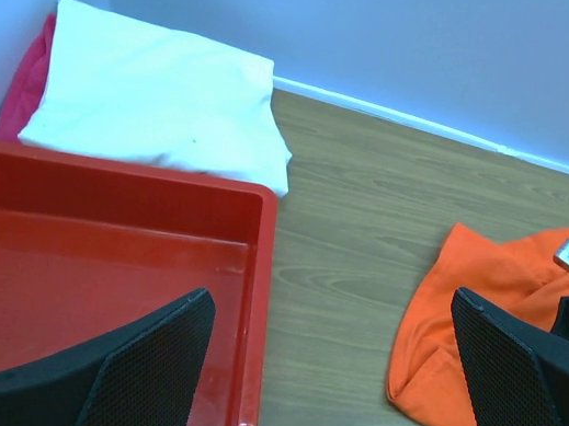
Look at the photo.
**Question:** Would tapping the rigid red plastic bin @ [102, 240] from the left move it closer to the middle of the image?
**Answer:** yes

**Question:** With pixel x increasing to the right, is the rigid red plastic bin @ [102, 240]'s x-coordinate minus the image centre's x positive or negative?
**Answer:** negative

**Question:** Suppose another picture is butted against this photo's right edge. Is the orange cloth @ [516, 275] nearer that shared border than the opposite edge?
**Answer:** yes

